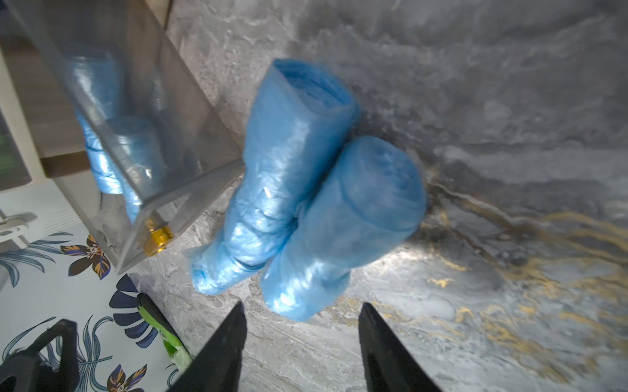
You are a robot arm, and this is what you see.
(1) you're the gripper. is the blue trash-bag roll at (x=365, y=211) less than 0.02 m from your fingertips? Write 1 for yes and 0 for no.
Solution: 0
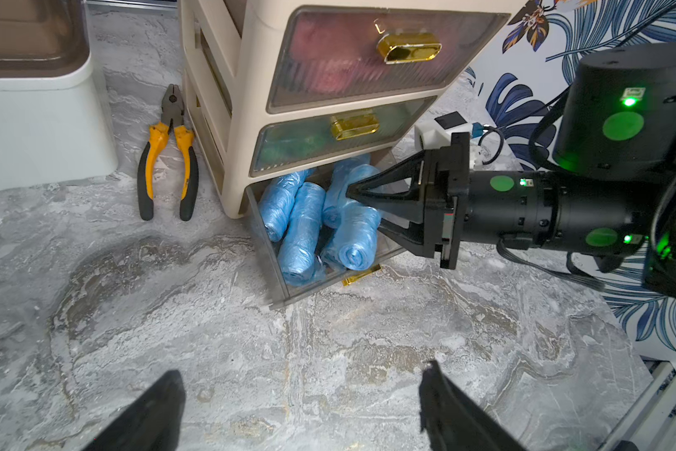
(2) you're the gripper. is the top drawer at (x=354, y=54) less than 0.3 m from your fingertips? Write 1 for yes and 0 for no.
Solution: 1
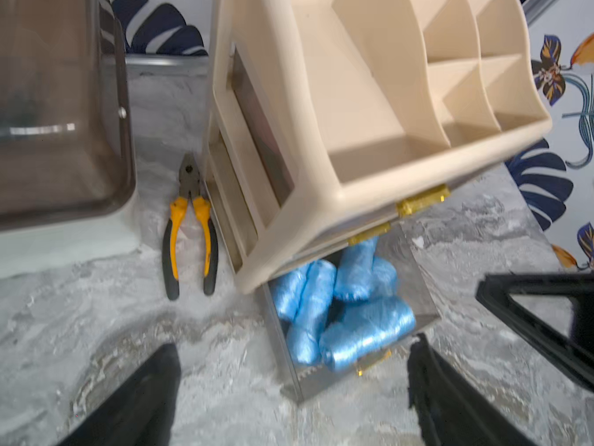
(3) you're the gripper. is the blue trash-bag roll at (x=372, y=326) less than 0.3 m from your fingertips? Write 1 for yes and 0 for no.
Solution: 1
